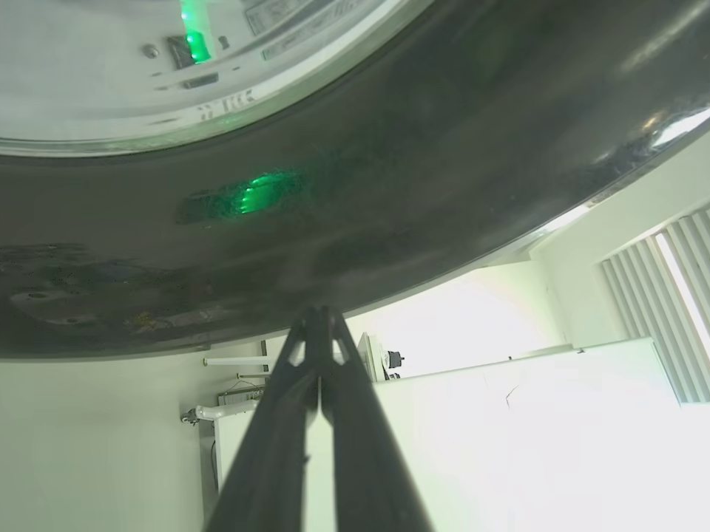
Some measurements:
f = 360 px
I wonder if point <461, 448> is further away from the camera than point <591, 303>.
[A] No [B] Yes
A
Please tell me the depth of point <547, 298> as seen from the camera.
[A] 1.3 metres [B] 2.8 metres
B
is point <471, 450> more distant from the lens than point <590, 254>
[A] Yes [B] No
B
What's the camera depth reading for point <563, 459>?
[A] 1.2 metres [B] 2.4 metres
A
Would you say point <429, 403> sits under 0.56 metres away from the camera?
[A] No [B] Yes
A
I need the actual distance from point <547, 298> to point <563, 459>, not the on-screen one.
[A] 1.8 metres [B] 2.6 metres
A
